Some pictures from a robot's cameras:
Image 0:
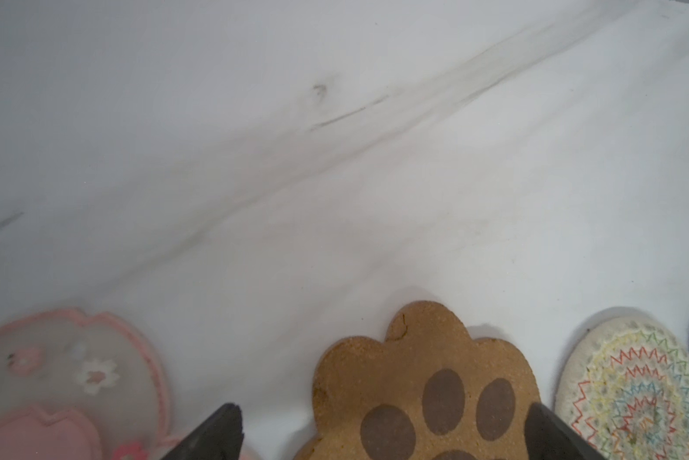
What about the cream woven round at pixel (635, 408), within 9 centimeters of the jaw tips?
no
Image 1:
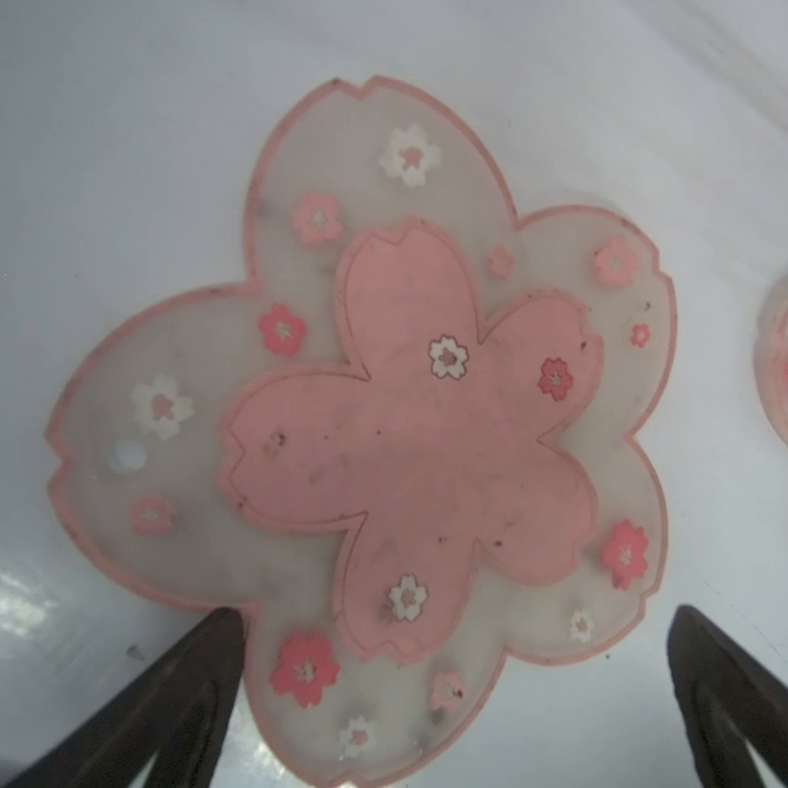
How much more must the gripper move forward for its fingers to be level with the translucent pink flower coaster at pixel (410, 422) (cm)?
about 3.2 centimeters
